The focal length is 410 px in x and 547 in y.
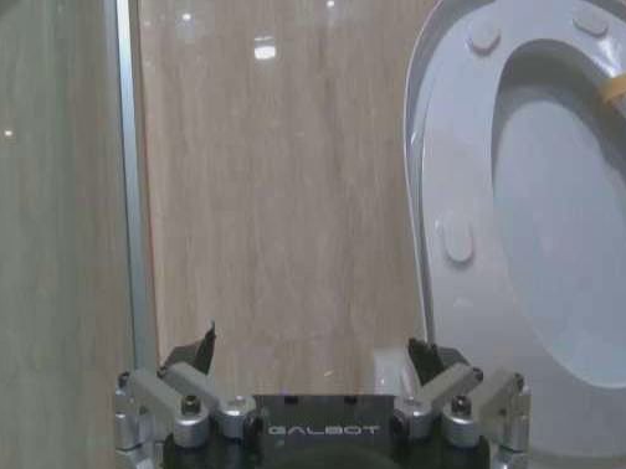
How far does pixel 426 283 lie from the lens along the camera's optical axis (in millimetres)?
407

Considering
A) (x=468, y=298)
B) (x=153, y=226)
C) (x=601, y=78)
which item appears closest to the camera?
(x=468, y=298)

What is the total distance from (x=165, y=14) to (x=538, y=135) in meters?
0.642

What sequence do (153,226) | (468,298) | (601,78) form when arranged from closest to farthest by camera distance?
(468,298), (601,78), (153,226)

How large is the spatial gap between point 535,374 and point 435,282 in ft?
0.420

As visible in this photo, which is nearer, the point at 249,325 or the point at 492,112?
the point at 492,112

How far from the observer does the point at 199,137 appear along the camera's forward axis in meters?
0.725

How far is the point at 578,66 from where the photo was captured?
508 mm

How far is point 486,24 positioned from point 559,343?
12.11 inches

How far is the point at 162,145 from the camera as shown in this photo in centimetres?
71.6

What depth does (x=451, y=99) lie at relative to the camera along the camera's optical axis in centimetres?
49.3

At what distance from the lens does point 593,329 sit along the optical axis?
494 millimetres

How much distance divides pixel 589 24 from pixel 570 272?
0.229 metres

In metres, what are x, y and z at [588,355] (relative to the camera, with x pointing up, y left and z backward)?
(-0.107, -0.323, -0.488)

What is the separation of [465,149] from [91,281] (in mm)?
524

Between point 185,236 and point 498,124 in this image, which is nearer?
point 498,124

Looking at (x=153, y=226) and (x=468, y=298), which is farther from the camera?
(x=153, y=226)

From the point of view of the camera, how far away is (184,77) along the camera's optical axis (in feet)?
2.400

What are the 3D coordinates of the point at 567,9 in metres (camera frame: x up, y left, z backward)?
(0.213, -0.318, -0.513)

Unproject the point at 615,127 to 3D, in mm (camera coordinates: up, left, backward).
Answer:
(100, -374, -510)

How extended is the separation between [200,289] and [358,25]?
47.4 centimetres

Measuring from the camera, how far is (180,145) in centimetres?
72.0

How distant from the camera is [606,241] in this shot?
1.661ft
